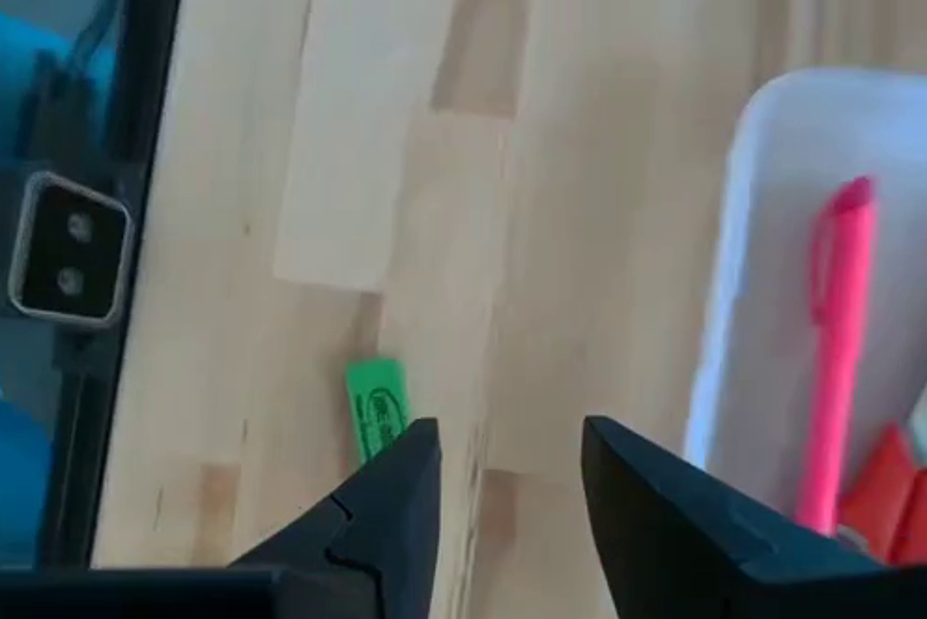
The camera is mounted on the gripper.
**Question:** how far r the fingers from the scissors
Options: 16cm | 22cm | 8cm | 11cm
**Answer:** 16cm

